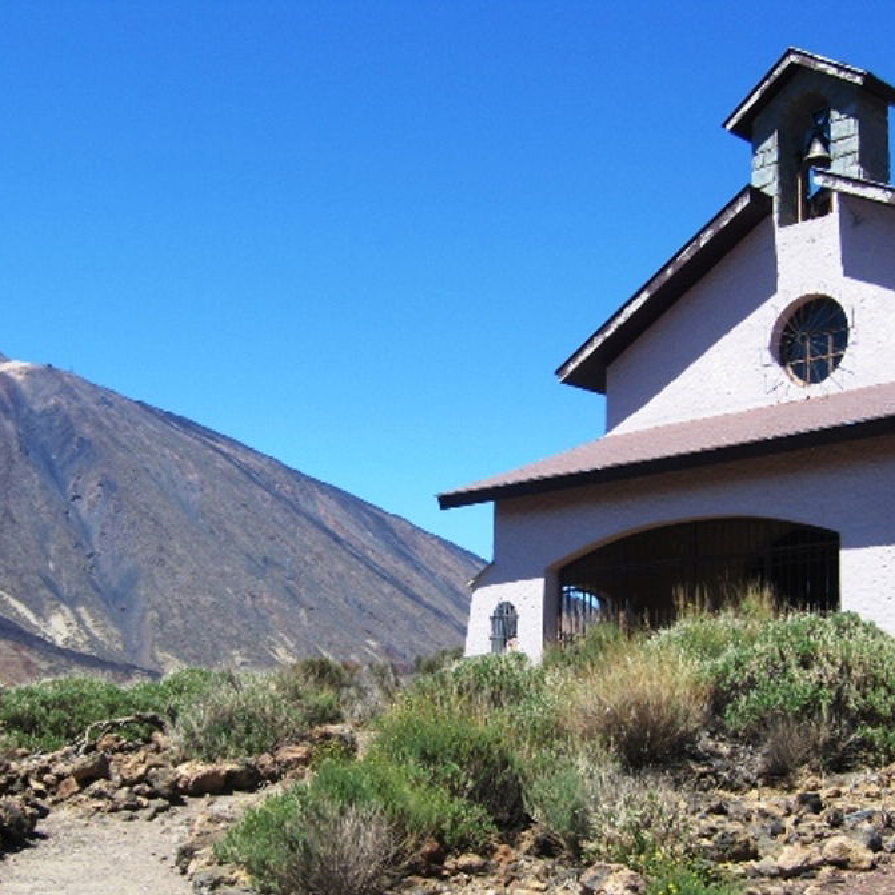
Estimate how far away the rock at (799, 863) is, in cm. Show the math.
Edge pixels: (775, 861), (823, 861)
Actual size ≈ 29.4 cm
Size in the image = 823 − 775 = 48 px
Focal length ≈ 1480 px
Depth = focal length × actual size ÷ size in the image = 1480 × 29.4 ÷ 48 = 906.5 cm
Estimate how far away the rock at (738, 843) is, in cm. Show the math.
Edge pixels: (712, 845), (757, 845)
Actual size ≈ 28.0 cm
Size in the image = 757 − 712 = 45 px
Depth = focal length × actual size ÷ size in the image = 1480 × 28.0 ÷ 45 = 920.9 cm
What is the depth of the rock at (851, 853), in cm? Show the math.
Edge pixels: (821, 848), (876, 862)
Actual size ≈ 34.6 cm
Size in the image = √((876 − 821)² + (862 − 848)²) = 57 px
Depth = focal length × actual size ÷ size in the image = 1480 × 34.6 ÷ 57 = 898.4 cm
